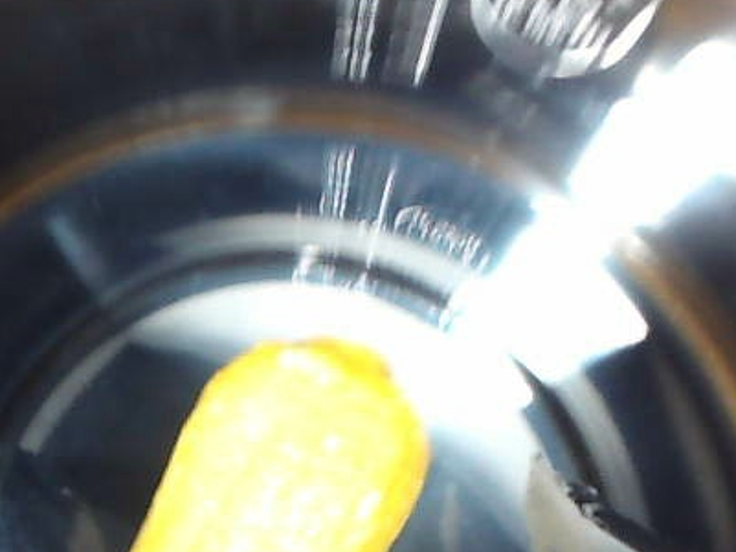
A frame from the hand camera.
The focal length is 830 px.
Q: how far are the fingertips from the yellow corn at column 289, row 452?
0.5in
